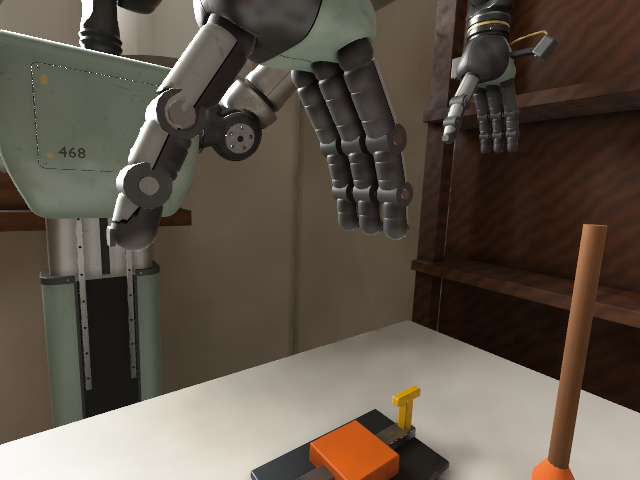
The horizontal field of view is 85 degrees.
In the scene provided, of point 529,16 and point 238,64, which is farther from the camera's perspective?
point 529,16

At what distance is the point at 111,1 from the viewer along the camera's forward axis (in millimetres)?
601

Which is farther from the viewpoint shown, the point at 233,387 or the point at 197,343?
the point at 197,343

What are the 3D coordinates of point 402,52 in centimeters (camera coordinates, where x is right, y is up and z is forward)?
(26.9, 61.0, 113.1)

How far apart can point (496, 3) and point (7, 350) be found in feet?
5.059

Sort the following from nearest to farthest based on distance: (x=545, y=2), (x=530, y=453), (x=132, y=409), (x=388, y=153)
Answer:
(x=388, y=153) → (x=530, y=453) → (x=132, y=409) → (x=545, y=2)

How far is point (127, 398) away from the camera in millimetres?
842

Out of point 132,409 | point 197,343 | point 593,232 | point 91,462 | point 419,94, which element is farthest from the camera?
point 197,343

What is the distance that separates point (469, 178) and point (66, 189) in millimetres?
846

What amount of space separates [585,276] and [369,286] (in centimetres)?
104.3

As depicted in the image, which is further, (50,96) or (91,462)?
(50,96)

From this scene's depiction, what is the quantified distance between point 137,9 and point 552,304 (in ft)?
3.008

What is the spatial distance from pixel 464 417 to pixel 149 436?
1.283 ft

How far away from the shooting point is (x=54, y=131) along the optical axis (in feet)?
1.754

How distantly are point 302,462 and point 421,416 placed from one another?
0.178m

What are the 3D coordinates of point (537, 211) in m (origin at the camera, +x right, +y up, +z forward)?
(0.470, 0.062, 0.751)

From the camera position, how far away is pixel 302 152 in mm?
1615

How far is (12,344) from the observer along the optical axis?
110.4 centimetres

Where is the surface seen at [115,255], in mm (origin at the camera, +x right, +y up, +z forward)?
(-463, -35, 787)

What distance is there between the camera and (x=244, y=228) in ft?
5.020

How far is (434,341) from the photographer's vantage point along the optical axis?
0.687m

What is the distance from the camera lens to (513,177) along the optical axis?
2.580ft

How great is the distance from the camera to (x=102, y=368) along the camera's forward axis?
799 mm
